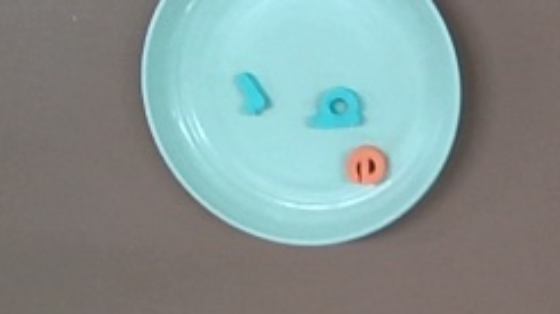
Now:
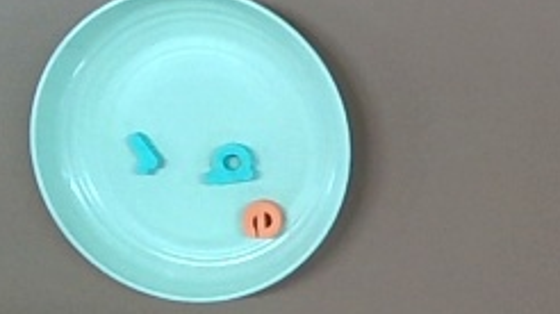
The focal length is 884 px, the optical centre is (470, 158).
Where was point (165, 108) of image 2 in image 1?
[274, 48]
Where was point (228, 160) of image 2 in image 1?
[335, 104]
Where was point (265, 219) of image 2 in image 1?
[368, 165]
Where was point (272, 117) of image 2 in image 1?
[381, 62]
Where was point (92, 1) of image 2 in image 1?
out of view
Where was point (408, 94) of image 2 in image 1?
[520, 45]
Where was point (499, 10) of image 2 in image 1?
out of view
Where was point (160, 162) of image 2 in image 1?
[267, 103]
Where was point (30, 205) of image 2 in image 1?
[137, 140]
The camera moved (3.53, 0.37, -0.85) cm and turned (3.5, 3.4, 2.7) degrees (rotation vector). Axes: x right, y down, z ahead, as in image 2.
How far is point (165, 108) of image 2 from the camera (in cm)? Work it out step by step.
Match in image 1: (274, 48)
Lens distortion: small
With the camera's turn undone = (274, 48) rotated by (-3.5, -3.4, -2.7) degrees = (216, 112)
Parallax in x = 216 − 165 = 51 px
Pixels from centre = 216 − 470 = -254 px
Depth = (focal length × move right − pixels from centre × move ahead) / parallax = (884 × 3.53 − (-254) × (-0.85)) / 51 = (3120.52 − 215.9) / 51 = 2904.62 / 51 = 57.0 cm
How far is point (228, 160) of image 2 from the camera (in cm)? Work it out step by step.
Match in image 1: (335, 104)
Lens distortion: small
With the camera's turn undone = (335, 104) rotated by (-3.5, -3.4, -2.7) degrees = (280, 165)
Parallax in x = 280 − 228 = 52 px
Pixels from centre = 280 − 470 = -190 px
Depth = (focal length × move right − pixels from centre × move ahead) / parallax = (884 × 3.53 − (-190) × (-0.85)) / 52 = (3120.52 − 161.5) / 52 = 2959.02 / 52 = 56.9 cm
